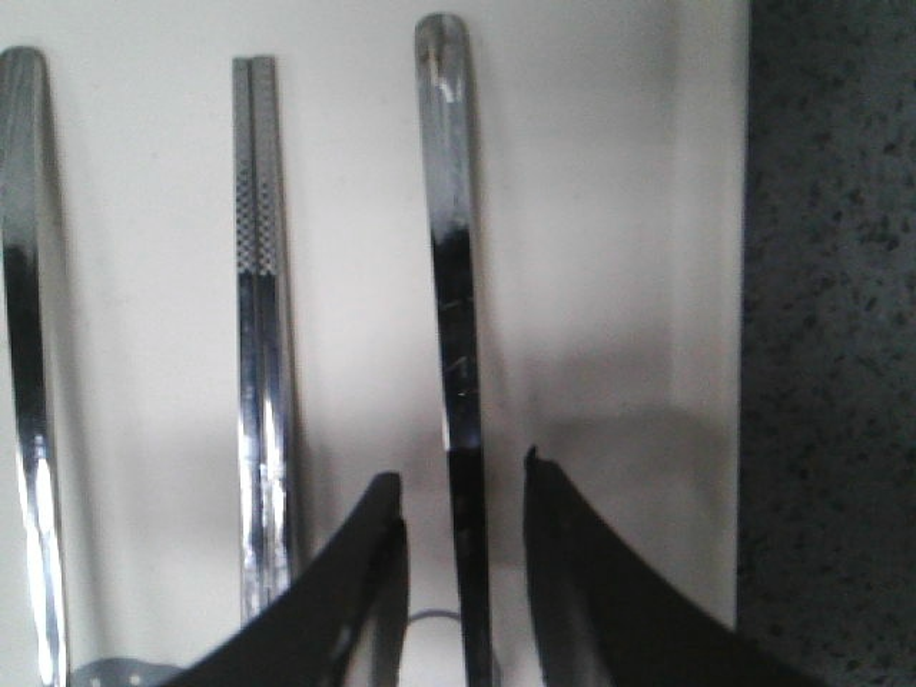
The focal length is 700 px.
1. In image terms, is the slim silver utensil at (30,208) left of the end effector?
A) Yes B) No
A
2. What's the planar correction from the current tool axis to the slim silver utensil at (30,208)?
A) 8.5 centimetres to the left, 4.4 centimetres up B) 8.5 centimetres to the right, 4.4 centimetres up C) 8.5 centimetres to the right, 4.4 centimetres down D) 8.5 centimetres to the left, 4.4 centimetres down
A
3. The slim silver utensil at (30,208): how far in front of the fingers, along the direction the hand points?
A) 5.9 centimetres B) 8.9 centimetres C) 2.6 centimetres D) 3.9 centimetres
D
